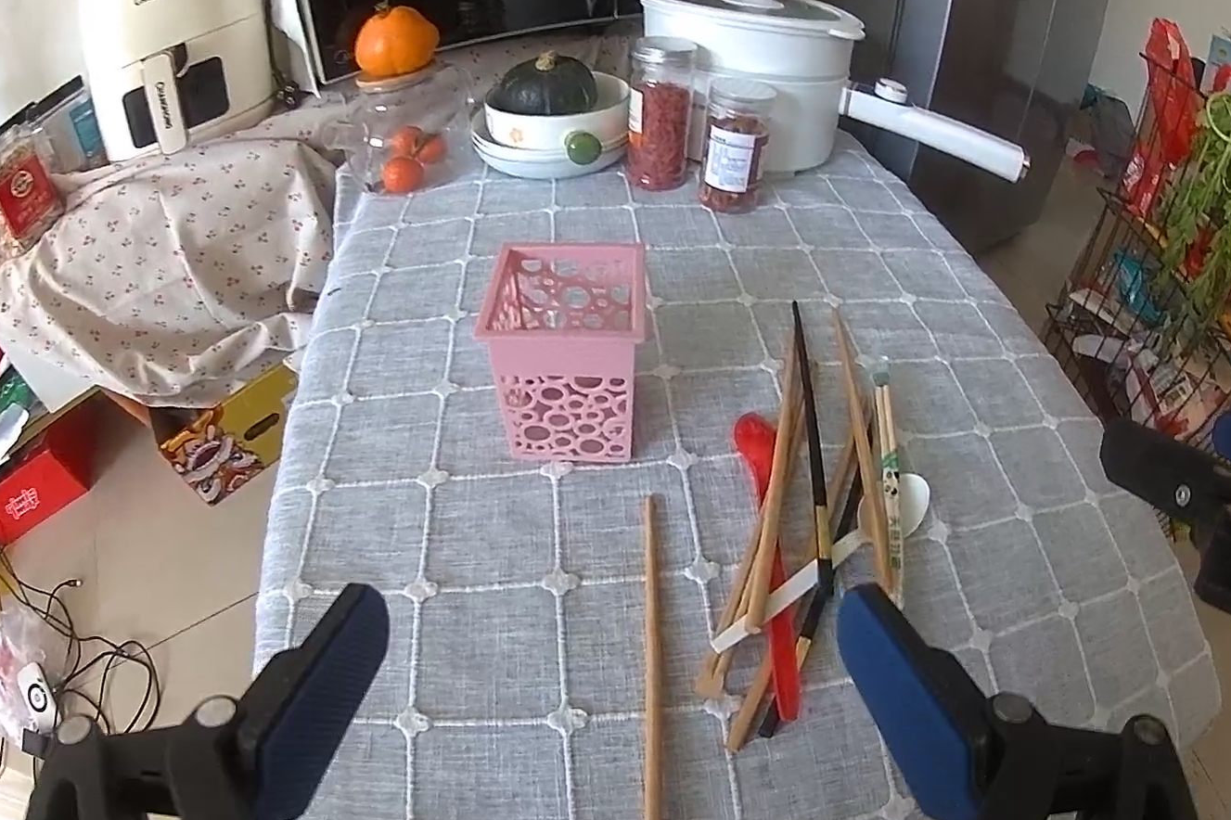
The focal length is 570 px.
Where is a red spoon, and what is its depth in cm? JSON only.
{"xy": [751, 429], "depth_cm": 32.9}
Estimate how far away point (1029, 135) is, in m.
0.748
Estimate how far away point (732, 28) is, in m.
0.401
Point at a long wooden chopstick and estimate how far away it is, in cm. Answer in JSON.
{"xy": [653, 588], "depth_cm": 27.0}
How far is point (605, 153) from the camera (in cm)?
50.6
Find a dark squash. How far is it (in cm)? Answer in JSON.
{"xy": [550, 86], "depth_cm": 47.1}
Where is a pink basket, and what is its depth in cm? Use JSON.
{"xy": [555, 388], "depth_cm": 27.9}
